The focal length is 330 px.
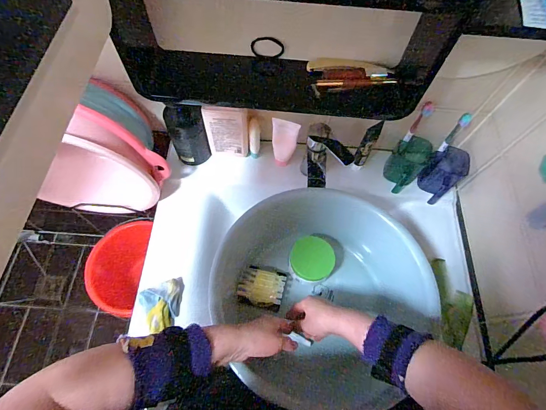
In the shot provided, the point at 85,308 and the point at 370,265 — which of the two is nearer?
the point at 370,265

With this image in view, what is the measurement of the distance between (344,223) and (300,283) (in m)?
0.160

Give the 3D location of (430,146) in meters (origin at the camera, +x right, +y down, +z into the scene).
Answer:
(0.356, -0.132, 0.736)

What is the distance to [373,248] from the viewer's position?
670 millimetres

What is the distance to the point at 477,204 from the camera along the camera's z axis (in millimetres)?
708

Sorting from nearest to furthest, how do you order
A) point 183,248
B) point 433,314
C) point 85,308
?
point 433,314 < point 183,248 < point 85,308

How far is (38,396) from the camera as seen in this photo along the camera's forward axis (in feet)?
1.016

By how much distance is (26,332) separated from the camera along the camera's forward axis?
59.90 inches

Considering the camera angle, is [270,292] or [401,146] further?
[401,146]

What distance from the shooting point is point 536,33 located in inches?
15.82

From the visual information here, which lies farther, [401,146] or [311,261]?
[401,146]

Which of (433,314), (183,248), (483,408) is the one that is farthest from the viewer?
(183,248)

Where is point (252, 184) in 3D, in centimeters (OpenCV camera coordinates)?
(-5.1, -5.0, 81.1)

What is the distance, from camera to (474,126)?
0.717m

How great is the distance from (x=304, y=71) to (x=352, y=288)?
0.446 metres

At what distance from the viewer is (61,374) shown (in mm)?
330

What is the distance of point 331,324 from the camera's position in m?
0.521

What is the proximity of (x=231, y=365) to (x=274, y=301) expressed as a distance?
0.186m

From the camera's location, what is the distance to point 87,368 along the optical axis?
343 millimetres

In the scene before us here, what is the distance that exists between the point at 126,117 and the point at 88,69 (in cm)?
35.8

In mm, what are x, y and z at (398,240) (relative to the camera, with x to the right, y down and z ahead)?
(239, 68, 622)

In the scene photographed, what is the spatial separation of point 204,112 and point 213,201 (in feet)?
0.710

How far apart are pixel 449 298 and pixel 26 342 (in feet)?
5.879
